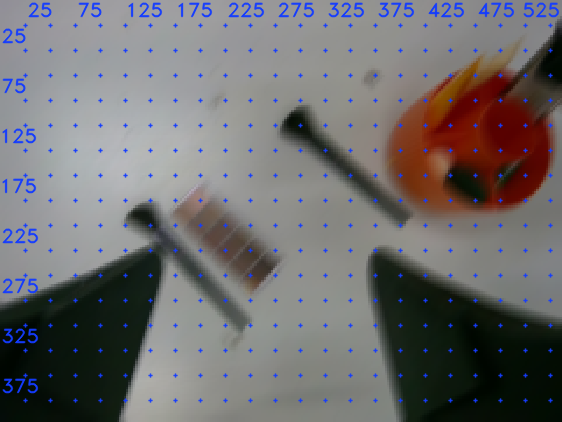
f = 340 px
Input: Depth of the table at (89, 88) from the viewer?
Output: 0.372 metres.
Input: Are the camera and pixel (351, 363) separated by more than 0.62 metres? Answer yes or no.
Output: No.
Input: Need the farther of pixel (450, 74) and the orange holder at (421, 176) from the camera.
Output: Pixel (450, 74).
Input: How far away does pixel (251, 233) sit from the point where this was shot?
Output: 0.385 metres.
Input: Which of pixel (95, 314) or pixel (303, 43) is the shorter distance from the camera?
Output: Pixel (95, 314).
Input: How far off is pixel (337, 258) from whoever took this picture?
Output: 0.400 metres.
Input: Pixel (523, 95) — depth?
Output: 0.341 metres.
